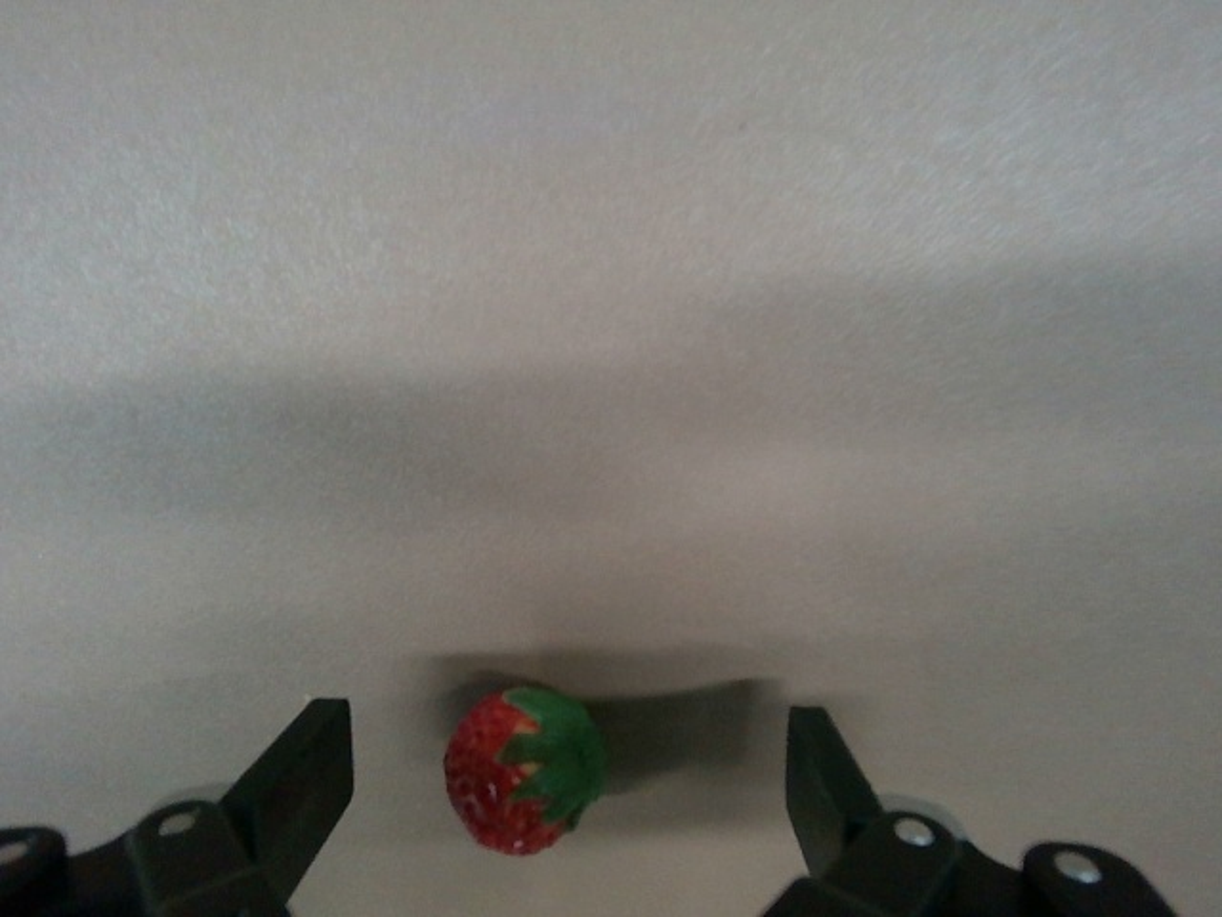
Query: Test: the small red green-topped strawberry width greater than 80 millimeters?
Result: no
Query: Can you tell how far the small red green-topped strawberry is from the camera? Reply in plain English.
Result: The depth is 141 millimeters.
